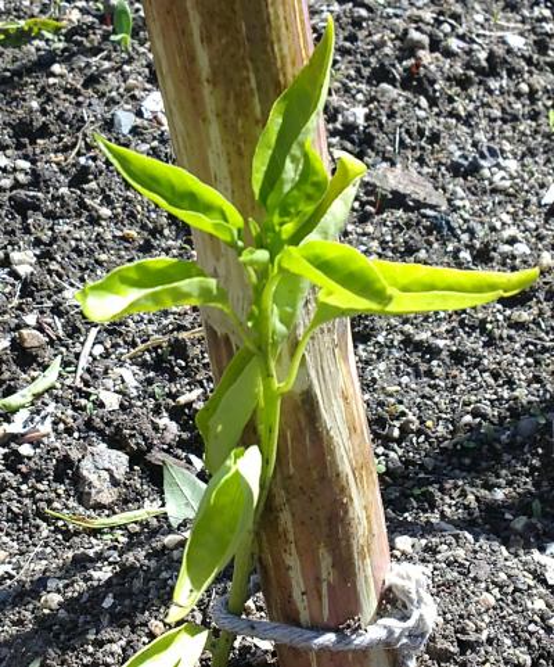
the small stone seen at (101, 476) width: 2 cm
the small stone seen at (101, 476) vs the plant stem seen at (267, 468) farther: the small stone
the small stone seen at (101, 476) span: 3 cm
